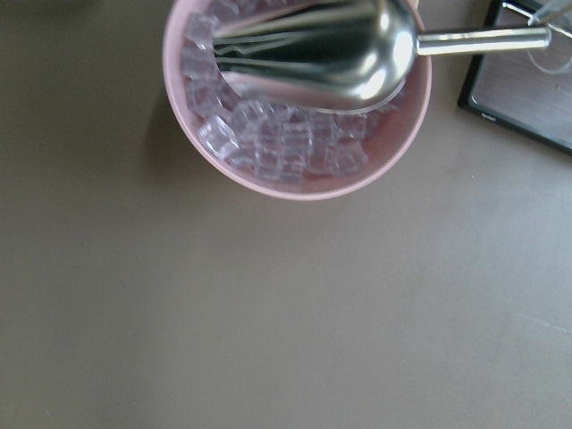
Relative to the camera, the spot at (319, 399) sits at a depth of 402 mm.
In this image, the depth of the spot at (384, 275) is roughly 416 mm.
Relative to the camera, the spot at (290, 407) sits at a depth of 396 mm.
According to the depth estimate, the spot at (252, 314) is 390 mm from the camera.
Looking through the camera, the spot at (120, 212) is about 368 mm away.
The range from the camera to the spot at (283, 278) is 396 mm.
